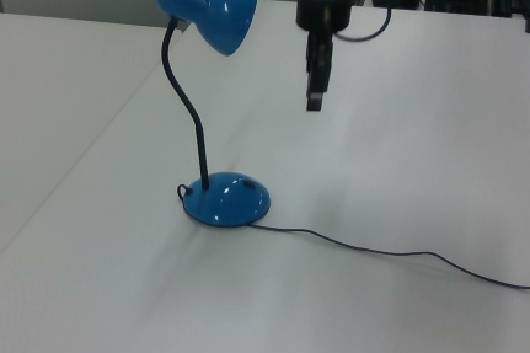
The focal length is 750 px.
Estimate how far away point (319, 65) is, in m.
1.022
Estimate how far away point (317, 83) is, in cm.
106.9
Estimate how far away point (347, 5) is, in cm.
101.0
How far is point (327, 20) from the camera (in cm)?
101.3
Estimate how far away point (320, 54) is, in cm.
102.9
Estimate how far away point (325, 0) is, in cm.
103.6
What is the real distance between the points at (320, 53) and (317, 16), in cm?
5.0
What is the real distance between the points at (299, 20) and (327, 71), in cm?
8.2
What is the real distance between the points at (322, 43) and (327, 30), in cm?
2.1
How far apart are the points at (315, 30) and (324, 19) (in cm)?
2.0
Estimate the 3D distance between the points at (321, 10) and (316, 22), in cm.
1.8
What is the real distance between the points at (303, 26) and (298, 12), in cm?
2.0
